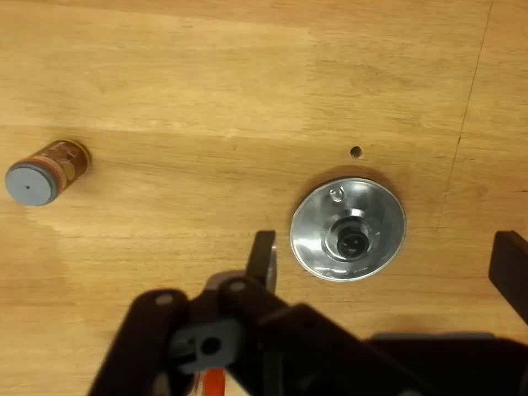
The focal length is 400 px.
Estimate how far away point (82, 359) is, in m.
0.36
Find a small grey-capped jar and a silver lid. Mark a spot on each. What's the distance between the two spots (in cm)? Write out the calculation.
Small grey-capped jar: pixel (40, 176), depth: about 23.4 cm
Silver lid: pixel (348, 223), depth: about 31.5 cm
Offset in the image plane: about 18.8 cm
Depth offset = 31.5 - 23.4 = 8.1 cm
Total distance = sqrt(offset in the image plane^2 + depth offset^2) = sqrt(18.8^2 + 8.1^2) = 20.5 cm
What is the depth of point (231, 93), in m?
0.28
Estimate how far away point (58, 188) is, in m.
0.24
